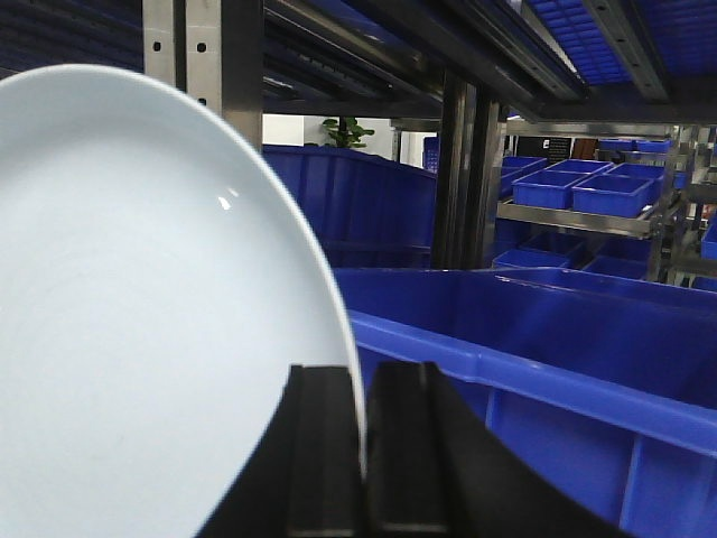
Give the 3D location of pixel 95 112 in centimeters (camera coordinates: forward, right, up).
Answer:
(15.9, -7.5, 3.9)

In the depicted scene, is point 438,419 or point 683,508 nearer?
point 438,419

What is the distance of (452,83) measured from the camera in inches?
36.33

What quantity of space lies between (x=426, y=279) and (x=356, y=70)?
542mm

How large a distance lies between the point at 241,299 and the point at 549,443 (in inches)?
7.59

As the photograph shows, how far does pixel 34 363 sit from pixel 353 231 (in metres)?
0.786

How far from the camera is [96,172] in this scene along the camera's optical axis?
164mm

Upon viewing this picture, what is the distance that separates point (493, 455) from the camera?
0.082 metres

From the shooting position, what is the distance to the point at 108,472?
0.545 ft

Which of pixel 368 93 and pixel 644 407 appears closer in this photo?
pixel 644 407

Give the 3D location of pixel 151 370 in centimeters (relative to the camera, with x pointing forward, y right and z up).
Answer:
(16.3, -6.0, -3.5)

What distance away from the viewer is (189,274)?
15.9 cm

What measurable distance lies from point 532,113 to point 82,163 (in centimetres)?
94.8

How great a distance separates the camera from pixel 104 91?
0.154m

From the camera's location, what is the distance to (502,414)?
0.288 metres

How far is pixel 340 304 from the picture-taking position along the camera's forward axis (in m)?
0.134

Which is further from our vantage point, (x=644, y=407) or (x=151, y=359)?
(x=644, y=407)
